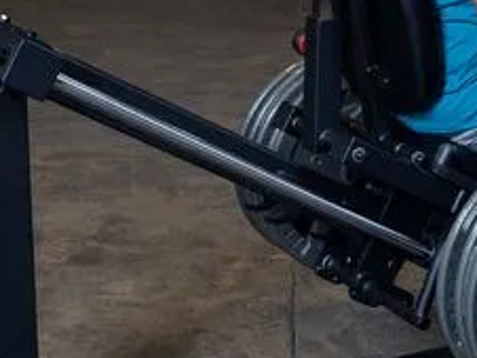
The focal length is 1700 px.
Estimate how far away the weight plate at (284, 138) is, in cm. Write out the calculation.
Endpoints: (291, 64), (316, 271)
Actual span ~ 36.2 cm
Span in the image = sqrt((316 - 291)**2 + (271 - 64)**2) = 209 px
Distance = focal length * actual span / span in the image = 1700 * 36.2 / 209 = 294.4 cm
